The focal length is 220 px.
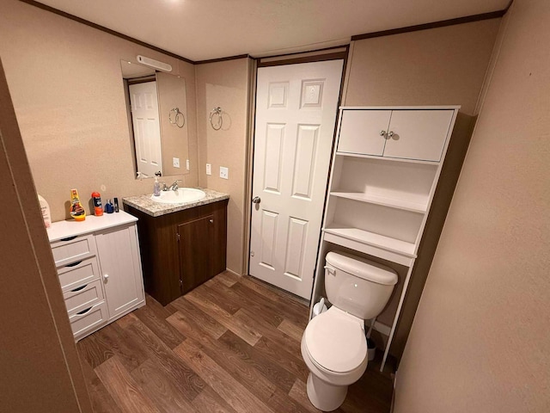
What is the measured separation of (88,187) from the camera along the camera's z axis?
1708 mm

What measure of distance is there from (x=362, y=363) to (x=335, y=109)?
1.63 metres

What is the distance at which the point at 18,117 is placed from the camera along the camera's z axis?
4.54 ft

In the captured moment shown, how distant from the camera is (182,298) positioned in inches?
82.1

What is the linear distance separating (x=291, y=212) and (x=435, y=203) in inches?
42.0

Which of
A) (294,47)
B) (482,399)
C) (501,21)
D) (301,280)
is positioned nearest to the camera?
(482,399)

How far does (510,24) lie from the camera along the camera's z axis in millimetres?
941

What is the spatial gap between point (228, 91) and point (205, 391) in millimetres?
2289

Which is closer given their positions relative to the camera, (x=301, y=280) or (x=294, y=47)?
(x=294, y=47)

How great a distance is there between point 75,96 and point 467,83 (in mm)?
2449

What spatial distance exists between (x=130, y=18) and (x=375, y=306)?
8.04ft

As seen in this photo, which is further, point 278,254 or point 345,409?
point 278,254

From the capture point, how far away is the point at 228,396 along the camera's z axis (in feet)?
4.40

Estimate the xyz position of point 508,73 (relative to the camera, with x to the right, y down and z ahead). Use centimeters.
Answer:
(87, -49, 82)

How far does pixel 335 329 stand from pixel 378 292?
365mm

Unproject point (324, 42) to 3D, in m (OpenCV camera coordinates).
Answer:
(0.34, -1.14, 1.54)

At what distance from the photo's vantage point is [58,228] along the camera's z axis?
4.85 ft

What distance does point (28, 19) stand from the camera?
1.30 meters

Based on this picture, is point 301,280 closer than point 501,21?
No

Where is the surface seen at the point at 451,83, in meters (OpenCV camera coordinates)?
(0.98, -0.68, 1.22)

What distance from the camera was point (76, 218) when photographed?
1.61 meters

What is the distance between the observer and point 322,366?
1.16 meters

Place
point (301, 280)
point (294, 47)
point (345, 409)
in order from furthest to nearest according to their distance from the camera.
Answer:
point (301, 280) > point (294, 47) > point (345, 409)
